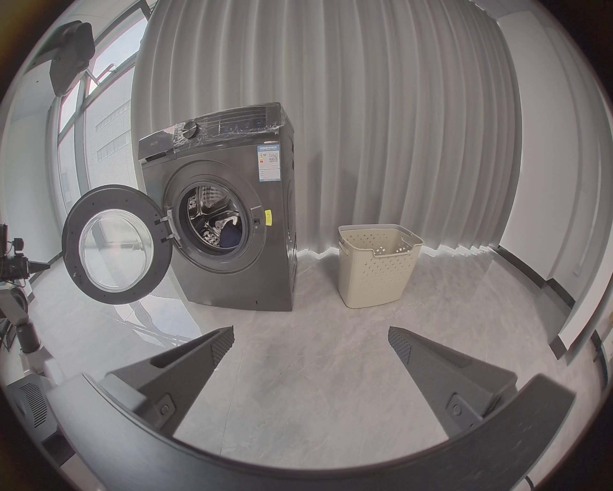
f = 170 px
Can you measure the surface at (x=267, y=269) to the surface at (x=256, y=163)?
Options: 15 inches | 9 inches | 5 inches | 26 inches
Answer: 15 inches
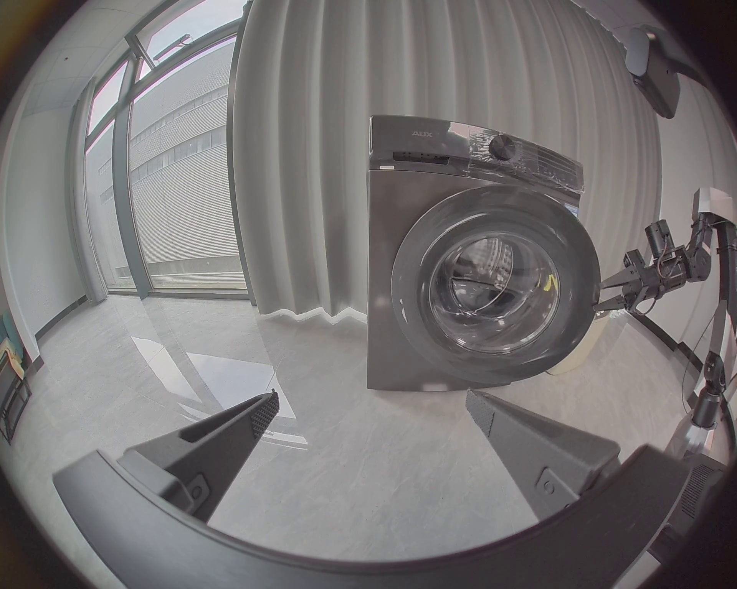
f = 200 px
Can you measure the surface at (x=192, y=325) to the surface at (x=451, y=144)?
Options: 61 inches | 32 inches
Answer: 61 inches
